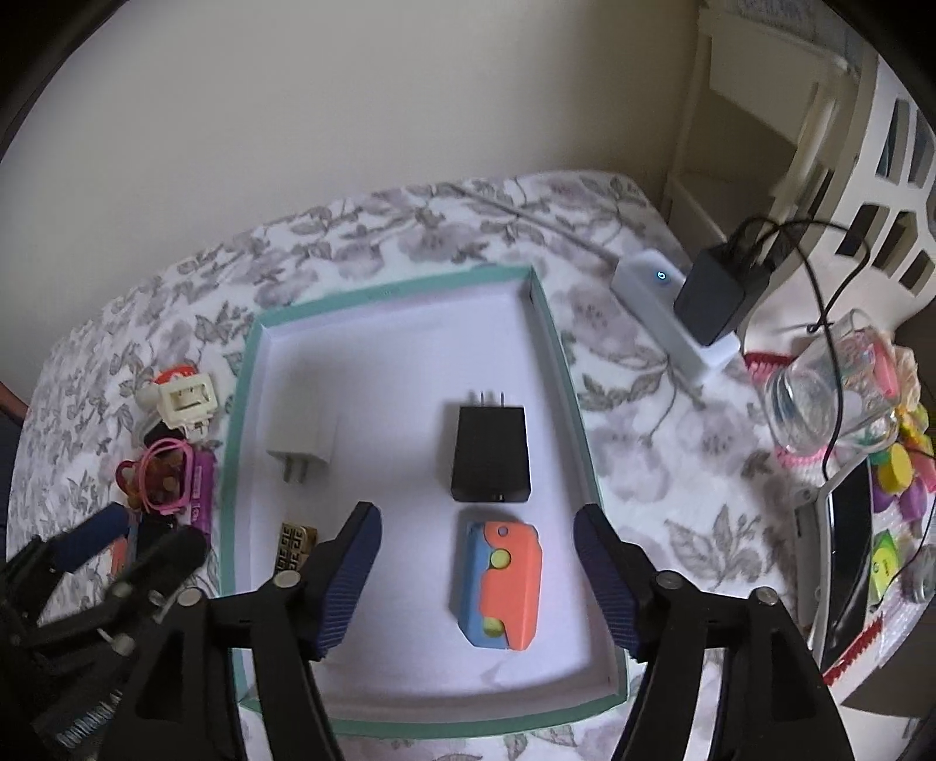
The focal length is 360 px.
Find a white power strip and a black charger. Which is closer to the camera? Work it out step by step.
White power strip: pixel (667, 311), depth ≈ 23.2 cm
Black charger: pixel (492, 454), depth ≈ 19.2 cm
Depths: 19.2 < 23.2
Answer: black charger
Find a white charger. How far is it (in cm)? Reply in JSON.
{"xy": [302, 436], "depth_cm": 20.6}
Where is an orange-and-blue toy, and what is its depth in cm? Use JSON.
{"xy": [501, 586], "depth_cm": 16.8}
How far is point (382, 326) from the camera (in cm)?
27.0
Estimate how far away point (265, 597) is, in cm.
6.5
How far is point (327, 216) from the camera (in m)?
0.355
